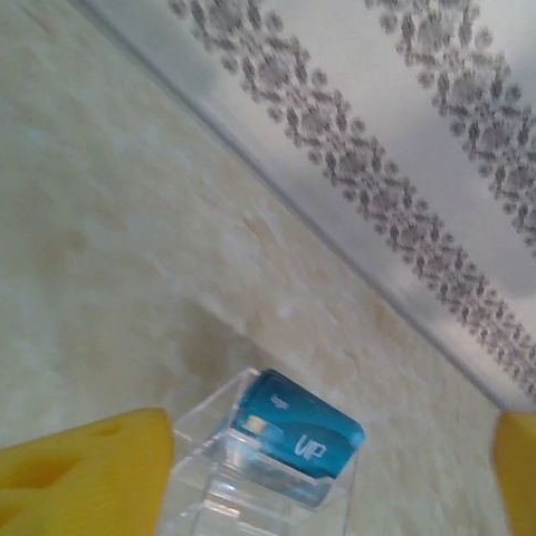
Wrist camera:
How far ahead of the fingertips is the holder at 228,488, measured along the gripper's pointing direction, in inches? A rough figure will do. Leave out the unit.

4

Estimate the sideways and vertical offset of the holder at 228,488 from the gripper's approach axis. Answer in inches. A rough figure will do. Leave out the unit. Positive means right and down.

[-2, 7]

